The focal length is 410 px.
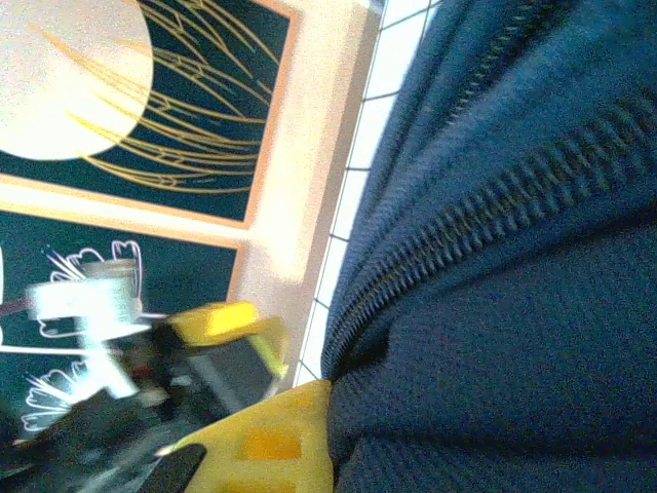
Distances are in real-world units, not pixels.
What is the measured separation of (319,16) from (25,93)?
0.40 metres

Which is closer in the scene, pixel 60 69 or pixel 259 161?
pixel 60 69

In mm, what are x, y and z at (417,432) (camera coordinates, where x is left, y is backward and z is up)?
(-13, -60, -27)

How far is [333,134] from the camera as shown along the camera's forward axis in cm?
64.8

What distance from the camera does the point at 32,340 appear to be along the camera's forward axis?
522mm

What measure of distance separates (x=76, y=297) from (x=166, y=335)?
0.08m

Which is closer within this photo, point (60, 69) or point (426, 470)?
point (426, 470)

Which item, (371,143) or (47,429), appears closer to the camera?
(47,429)

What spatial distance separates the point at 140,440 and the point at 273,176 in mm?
451

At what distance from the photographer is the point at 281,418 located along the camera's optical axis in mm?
72

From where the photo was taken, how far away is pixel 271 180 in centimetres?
62.4

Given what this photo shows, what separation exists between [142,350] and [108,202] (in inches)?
13.79

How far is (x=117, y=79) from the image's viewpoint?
1.669 ft

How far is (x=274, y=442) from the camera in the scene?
72mm

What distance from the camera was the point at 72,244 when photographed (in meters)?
0.52

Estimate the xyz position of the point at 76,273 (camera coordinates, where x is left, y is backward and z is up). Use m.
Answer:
(0.333, -0.532, -0.030)

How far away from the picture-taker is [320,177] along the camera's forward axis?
652 millimetres
